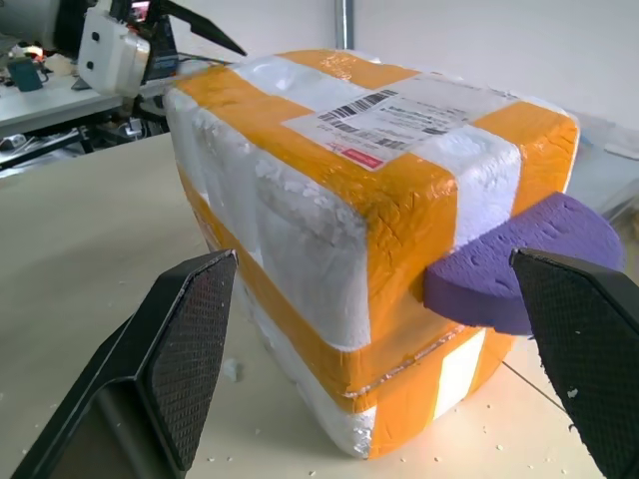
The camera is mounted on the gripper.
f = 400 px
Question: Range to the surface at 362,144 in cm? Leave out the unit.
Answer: 15.1

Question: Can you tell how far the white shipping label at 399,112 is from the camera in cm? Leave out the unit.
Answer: 17.5

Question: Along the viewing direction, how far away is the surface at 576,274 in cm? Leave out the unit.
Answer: 7.7

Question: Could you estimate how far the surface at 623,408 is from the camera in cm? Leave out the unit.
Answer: 6.4

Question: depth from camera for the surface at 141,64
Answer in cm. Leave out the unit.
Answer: 26.9

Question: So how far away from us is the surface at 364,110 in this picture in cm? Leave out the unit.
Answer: 18.1

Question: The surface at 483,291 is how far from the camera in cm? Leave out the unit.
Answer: 12.9

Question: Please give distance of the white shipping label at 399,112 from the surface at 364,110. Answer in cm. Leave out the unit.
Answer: 1.6

